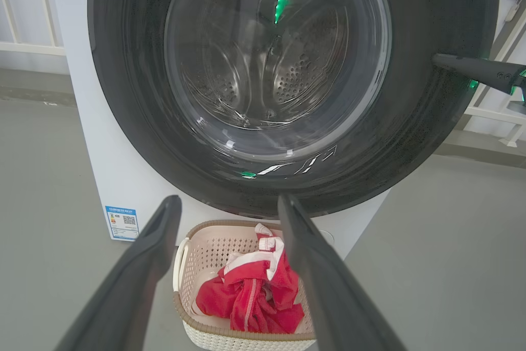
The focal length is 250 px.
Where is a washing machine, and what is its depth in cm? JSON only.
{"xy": [291, 127], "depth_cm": 44.3}
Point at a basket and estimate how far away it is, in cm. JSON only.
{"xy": [218, 237], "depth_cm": 53.2}
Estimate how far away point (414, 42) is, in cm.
32.3
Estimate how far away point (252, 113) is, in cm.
42.9
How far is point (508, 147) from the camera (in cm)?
126.4
